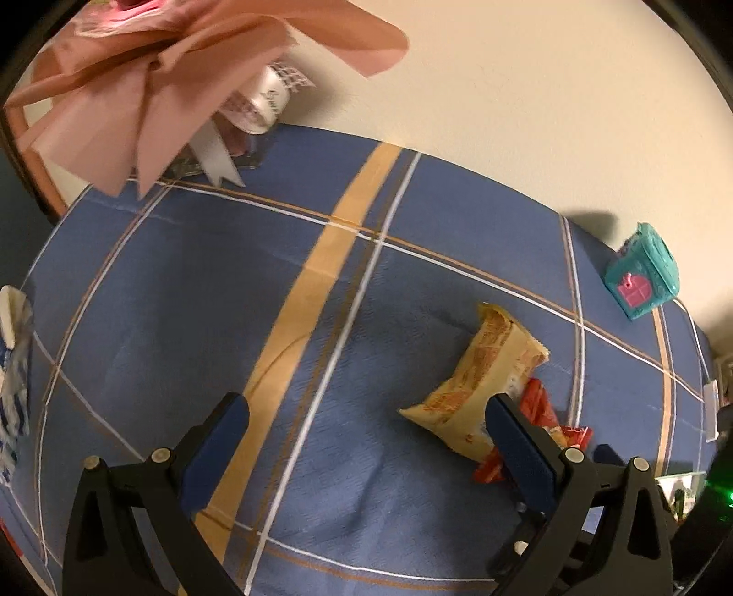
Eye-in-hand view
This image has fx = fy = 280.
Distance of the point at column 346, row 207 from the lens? About 0.226 m.
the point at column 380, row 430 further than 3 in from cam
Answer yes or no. Yes.
